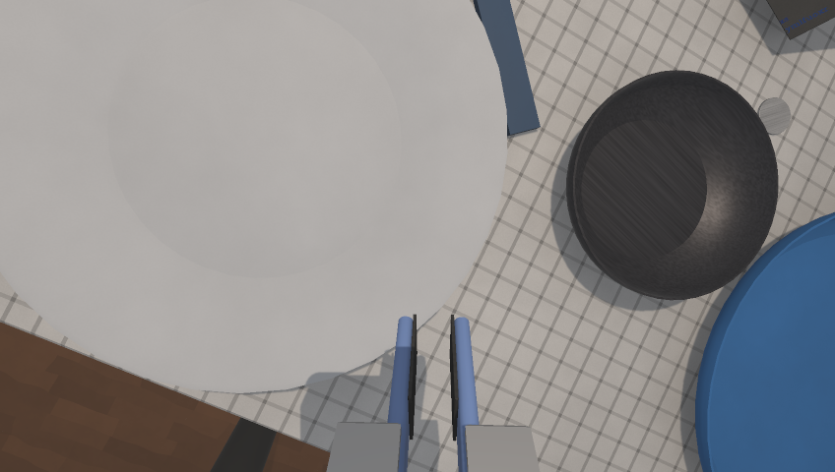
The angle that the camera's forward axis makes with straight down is 9 deg.
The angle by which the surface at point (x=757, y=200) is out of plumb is 19 deg.
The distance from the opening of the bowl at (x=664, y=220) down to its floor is 0.03 metres.
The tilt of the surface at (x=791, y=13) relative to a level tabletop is 65 deg.
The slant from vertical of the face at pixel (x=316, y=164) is 90 deg.
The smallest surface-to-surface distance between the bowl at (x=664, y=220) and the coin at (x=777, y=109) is 0.04 metres.
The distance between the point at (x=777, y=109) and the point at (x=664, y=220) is 0.12 metres.
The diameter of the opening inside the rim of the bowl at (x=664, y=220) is 0.13 metres.
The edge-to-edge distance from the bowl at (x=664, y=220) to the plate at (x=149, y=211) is 0.04 metres.
